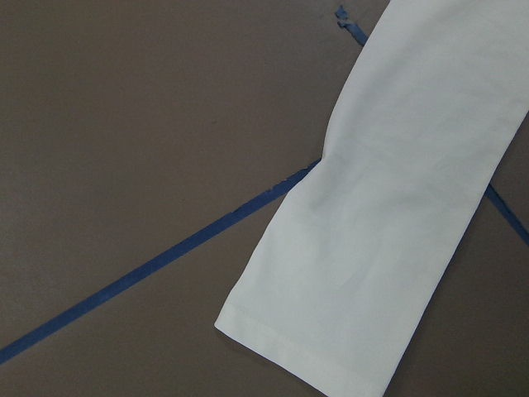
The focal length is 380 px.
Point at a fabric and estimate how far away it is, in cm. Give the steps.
Location: (329, 298)
Edge pixels: (325, 145), (470, 219)
Size in pixels = sqrt((470 - 325)**2 + (219 - 145)**2) = 163 px
Actual size ~ 11.6 cm
Distance = focal length * actual size / size in pixels = 380 * 11.6 / 163 = 27.0 cm
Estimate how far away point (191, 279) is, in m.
0.28
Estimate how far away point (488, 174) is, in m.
0.28
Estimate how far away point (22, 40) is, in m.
0.37
